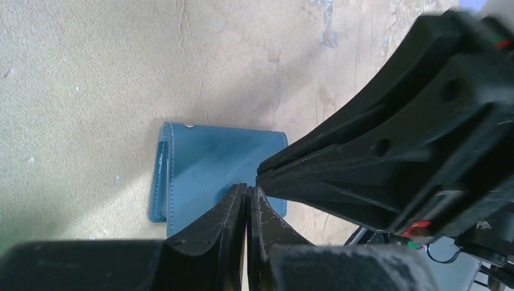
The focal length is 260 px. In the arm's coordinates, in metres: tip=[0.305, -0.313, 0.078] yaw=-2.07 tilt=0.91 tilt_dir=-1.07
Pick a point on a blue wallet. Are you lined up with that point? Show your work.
Blue wallet: pixel (209, 157)
Spot straight below the gripper: (207, 173)
Gap right in the image ~ 0.003 m
Gap up in the image ~ 0.011 m
Image right, in the arm's axes = (cos(yaw), sin(yaw)) = (cos(-2.07), sin(-2.07)) = (-0.479, -0.878)
Image up, in the arm's axes = (-sin(yaw), cos(yaw)) = (0.878, -0.479)
Move = gap right * image right + gap up * image up = 0.003 * (-0.479, -0.878) + 0.011 * (0.878, -0.479) = (0.008, -0.008) m
New position = tip + move = (0.305, -0.313) + (0.008, -0.008) = (0.313, -0.321) m
Distance to move = sqrt(0.008**2 + (-0.008)**2) = 0.011 m
Lined up (within 0.02 m)? 0.011 < 0.02, so yes
